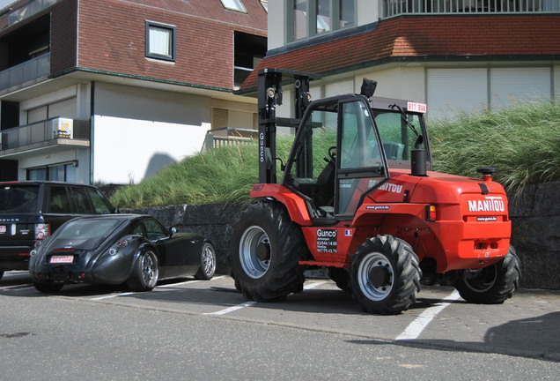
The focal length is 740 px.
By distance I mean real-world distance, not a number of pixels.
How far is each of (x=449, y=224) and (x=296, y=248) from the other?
2342 millimetres

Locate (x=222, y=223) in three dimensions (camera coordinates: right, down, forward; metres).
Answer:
(-1.28, 0.73, 16.38)

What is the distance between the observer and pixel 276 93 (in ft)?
37.3

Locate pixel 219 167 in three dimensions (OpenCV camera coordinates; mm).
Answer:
(-1528, -591, 18688)

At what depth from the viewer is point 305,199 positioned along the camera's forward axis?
34.1 ft

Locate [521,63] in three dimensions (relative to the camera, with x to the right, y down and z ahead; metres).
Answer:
(6.61, -3.46, 20.17)

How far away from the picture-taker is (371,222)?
9.59m

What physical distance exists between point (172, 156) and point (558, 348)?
30.3 metres

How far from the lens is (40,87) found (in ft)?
116

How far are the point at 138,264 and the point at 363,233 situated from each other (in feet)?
13.9

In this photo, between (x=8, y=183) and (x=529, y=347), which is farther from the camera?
(x=8, y=183)

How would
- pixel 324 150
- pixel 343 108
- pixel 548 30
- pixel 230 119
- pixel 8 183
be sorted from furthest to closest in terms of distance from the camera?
pixel 230 119, pixel 548 30, pixel 8 183, pixel 324 150, pixel 343 108

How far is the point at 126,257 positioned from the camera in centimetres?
1196

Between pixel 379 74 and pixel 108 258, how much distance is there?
39.2 feet

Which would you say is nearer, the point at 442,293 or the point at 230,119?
the point at 442,293

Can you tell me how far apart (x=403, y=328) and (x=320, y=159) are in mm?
3863

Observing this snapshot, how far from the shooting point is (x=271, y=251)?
1020 cm

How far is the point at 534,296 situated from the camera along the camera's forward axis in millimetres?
10617

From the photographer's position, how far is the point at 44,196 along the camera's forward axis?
14031 mm

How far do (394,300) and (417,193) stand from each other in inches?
51.2

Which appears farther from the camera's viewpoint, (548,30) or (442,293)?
(548,30)

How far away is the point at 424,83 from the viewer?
2069 cm

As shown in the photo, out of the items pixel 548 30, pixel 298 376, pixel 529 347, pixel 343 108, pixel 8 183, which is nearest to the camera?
pixel 298 376
